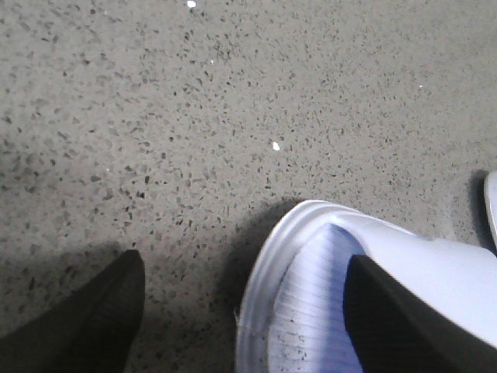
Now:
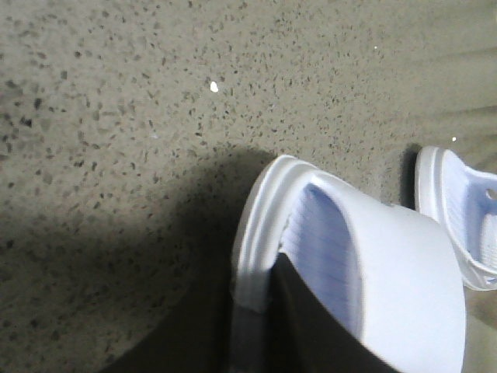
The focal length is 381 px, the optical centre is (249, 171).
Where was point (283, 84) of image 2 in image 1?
[336, 133]
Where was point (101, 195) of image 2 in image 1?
[197, 246]
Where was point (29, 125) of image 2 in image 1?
[143, 197]
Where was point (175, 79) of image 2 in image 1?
[243, 145]
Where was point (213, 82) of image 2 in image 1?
[274, 142]
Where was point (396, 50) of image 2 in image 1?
[443, 84]
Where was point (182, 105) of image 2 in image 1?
[252, 165]
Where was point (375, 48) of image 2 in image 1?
[420, 87]
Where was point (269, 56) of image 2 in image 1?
[320, 112]
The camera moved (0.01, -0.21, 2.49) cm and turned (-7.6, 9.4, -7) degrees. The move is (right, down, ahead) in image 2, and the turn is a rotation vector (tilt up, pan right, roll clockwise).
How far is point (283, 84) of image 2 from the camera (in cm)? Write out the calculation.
Same point in image 1: (336, 133)
Lens distortion: small
Without the rotation = (336, 133) rotated by (7.6, -9.4, 7) degrees = (280, 90)
Parallax in y = 90 - 84 = 6 px, too small to triangulate
Depth ≈ 19.8 cm
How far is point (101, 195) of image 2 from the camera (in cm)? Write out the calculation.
Same point in image 1: (197, 246)
Lens distortion: small
Without the rotation = (197, 246) rotated by (7.6, -9.4, 7) degrees = (127, 186)
Parallax in x = 127 - 101 = 26 px
Pixels from centre = 127 - 249 = -122 px
Depth = (focal length · move right - pixels from centre · move ahead) / parallax = (381 · 0.01 - (-122) · 2.49) / 26 = (3.81 - (-303.78)) / 26 = 307.59 / 26 = 11.8 cm
